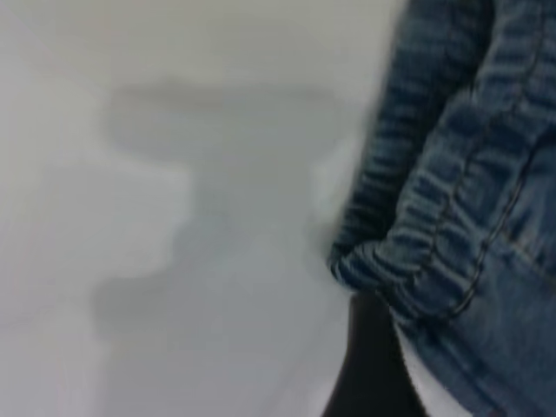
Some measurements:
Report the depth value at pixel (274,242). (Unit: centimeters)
23.5 centimeters

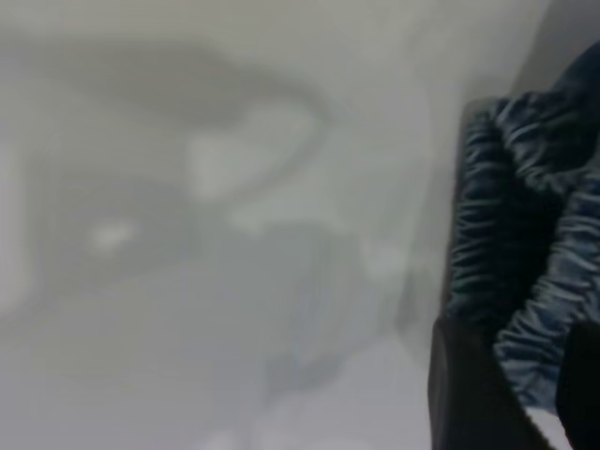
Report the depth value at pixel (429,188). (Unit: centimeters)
22.0 centimeters

